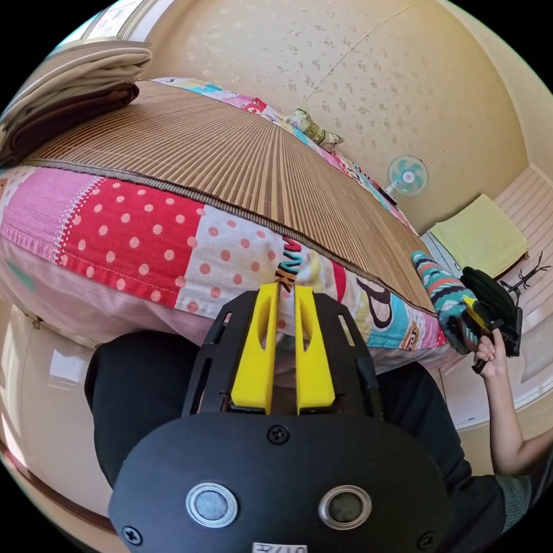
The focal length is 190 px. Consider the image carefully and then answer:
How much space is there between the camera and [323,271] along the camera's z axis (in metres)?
0.274

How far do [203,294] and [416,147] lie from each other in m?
2.932

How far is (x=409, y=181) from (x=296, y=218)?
2310 mm

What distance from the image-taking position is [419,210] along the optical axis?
7.791ft

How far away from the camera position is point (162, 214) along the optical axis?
0.594 ft

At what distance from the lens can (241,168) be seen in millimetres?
338

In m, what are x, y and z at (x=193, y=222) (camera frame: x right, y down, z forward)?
(-0.094, -0.063, 0.198)

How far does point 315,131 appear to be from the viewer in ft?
4.927

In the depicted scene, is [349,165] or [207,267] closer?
[207,267]

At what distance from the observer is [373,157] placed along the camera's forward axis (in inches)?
74.24

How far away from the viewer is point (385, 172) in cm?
200.9

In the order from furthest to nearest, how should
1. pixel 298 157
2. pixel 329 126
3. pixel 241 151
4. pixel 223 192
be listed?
pixel 329 126, pixel 298 157, pixel 241 151, pixel 223 192

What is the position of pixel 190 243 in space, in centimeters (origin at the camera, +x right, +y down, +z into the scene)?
(-9.2, -3.6, 18.7)

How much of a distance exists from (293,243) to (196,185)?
161 millimetres

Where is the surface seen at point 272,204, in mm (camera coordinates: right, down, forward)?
(-7, -123, 306)

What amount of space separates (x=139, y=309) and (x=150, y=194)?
13.3cm

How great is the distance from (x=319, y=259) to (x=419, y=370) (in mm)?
621

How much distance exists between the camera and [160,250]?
0.170 metres

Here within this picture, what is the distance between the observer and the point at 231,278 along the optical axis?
200 millimetres

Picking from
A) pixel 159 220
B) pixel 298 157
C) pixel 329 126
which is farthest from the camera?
pixel 329 126

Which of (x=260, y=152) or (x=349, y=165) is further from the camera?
(x=349, y=165)

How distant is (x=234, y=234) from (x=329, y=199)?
0.427 metres

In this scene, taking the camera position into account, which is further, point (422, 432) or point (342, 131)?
point (342, 131)
